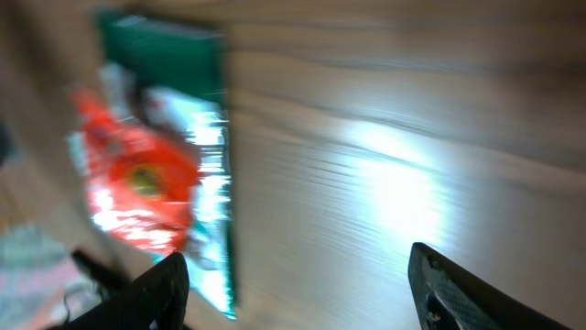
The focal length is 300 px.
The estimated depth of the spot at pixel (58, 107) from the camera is 35.0cm.
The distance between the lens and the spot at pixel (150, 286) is 7.3cm.
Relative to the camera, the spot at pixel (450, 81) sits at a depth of 12.0cm.
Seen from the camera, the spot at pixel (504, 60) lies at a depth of 10.8cm.
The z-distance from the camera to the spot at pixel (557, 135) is 10.9cm.
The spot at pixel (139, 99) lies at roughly 22.6cm from the camera.
